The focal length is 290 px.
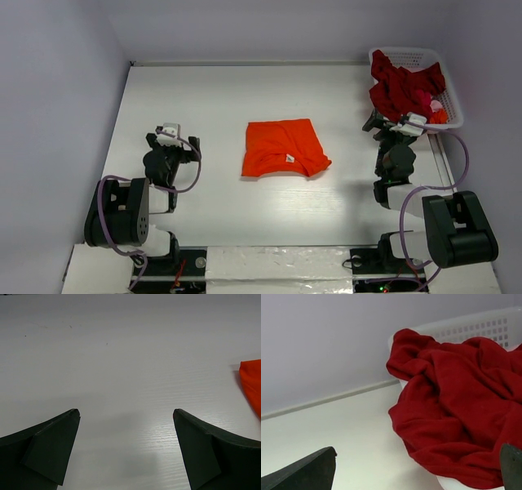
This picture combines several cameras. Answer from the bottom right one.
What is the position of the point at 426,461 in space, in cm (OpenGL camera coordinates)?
(2.9, -5.8, -23.5)

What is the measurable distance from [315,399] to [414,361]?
0.981ft

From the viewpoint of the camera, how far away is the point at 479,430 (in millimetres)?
256

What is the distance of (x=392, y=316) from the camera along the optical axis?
20.85 inches

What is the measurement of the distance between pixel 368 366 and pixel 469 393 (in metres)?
0.309

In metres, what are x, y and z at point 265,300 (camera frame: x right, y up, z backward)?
(-0.194, 0.141, -0.484)

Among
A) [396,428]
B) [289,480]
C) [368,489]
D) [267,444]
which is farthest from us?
[267,444]

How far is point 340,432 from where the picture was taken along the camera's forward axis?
0.469 meters

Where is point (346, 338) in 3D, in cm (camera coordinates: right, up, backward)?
(-7.8, 9.4, -53.7)

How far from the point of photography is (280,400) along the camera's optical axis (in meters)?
0.578

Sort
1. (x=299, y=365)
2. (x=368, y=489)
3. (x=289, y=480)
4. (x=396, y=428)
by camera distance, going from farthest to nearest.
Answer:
1. (x=299, y=365)
2. (x=368, y=489)
3. (x=396, y=428)
4. (x=289, y=480)

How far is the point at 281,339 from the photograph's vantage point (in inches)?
20.46

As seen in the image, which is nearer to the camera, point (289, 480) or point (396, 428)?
point (289, 480)

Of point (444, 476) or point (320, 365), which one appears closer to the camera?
point (444, 476)

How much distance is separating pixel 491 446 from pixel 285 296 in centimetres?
40.0

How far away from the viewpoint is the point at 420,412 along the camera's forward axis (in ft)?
0.931

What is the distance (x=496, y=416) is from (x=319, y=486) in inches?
7.56

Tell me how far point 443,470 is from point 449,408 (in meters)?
0.071

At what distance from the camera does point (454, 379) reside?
0.305 metres

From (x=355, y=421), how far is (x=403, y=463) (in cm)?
13.3

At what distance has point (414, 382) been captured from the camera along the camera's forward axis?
32.3cm

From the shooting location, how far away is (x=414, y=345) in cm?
42.3

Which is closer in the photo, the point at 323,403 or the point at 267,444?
the point at 267,444
